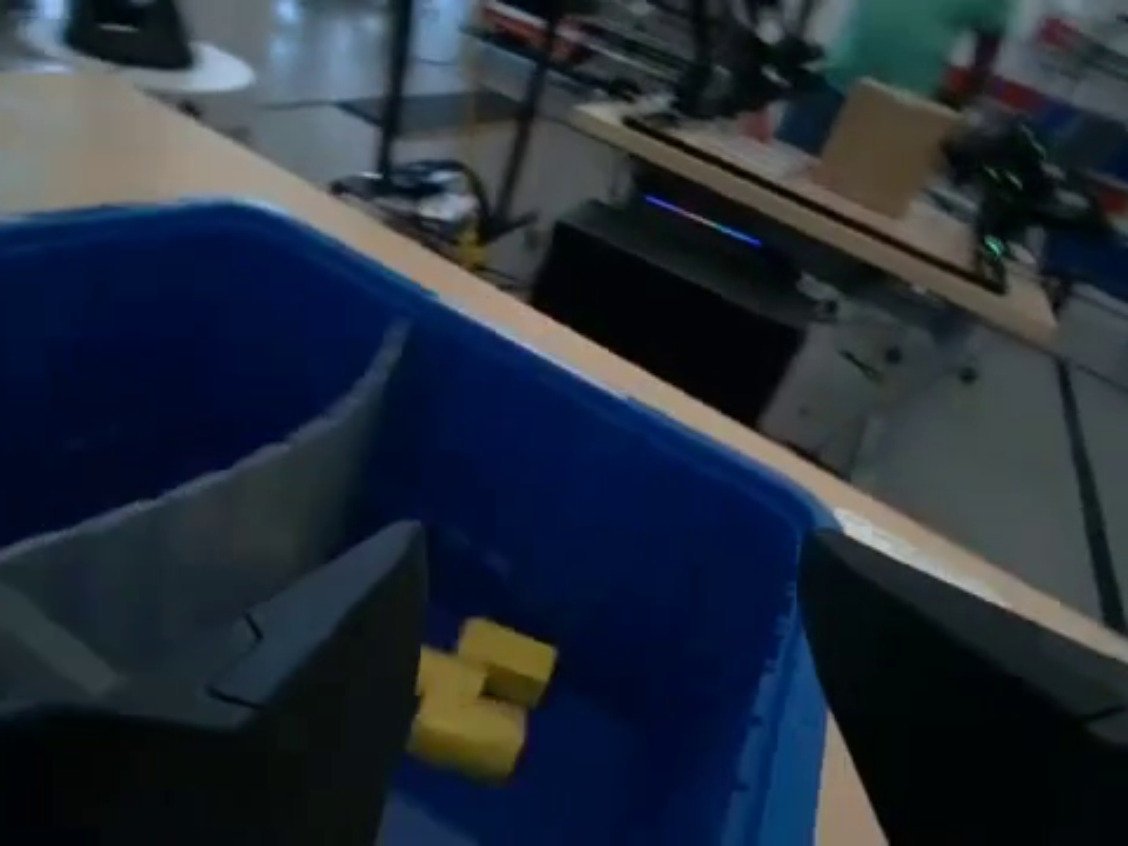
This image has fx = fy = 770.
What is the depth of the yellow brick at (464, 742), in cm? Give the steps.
True size ≈ 3.6 cm
Opposite edges: (456, 769), (479, 700)
Apparent size = √((479 - 456)² + (769 - 700)²) = 73 px
Distance from the camera = focal length × true size / apparent size = 770 × 3.6 / 73 = 38.0 cm
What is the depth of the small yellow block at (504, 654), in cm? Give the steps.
True size ≈ 3.6 cm
Opposite edges: (490, 691), (514, 632)
Apparent size = √((514 - 490)² + (691 - 632)²) = 64 px
Distance from the camera = focal length × true size / apparent size = 770 × 3.6 / 64 = 43.3 cm
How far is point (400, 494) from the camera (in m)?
0.51
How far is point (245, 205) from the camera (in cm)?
46.9
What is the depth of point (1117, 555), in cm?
235.6
